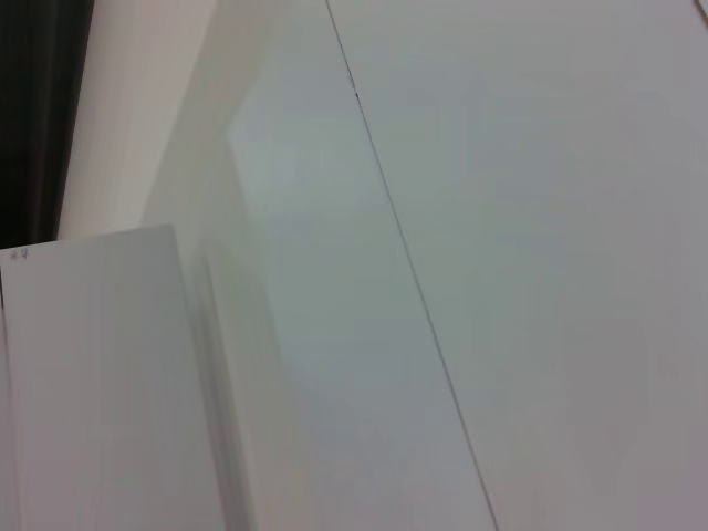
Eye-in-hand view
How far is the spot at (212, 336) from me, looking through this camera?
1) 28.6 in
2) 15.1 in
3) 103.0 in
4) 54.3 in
4)
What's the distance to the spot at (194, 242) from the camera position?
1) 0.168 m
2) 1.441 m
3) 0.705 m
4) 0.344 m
2)
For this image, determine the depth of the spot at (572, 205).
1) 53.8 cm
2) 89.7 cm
1)
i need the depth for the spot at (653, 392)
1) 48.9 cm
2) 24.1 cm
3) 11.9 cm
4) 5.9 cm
1)
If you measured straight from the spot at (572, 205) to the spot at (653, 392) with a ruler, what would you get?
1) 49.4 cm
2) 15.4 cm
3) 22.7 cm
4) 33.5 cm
2)
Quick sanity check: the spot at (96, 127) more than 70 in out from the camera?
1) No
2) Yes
2)
